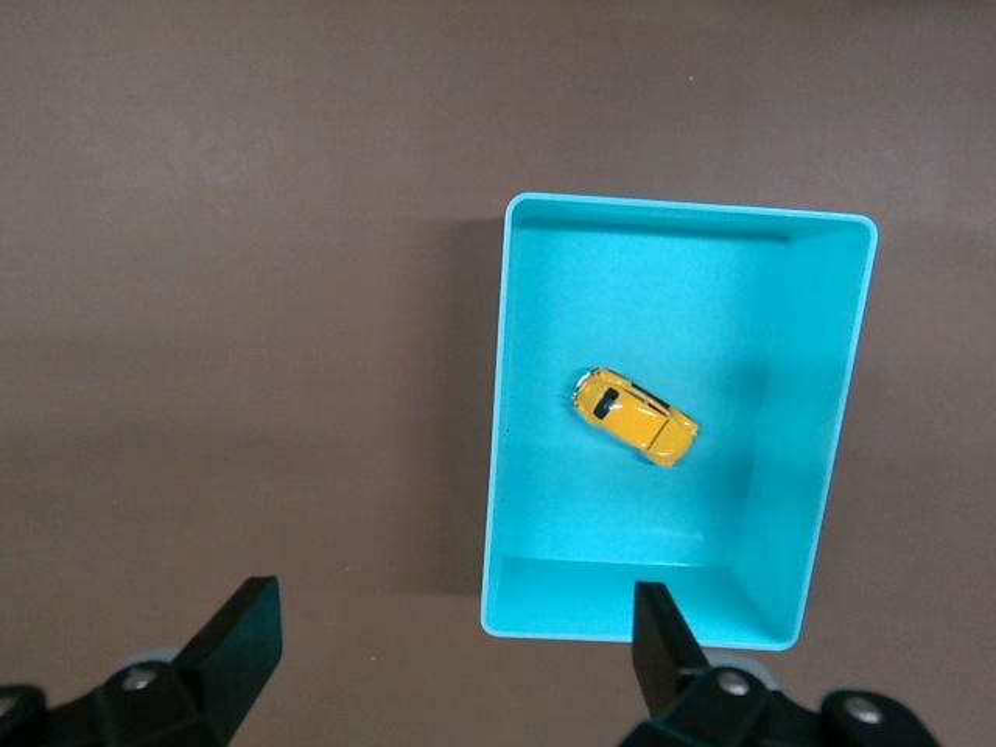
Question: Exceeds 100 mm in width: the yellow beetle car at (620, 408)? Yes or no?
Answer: no

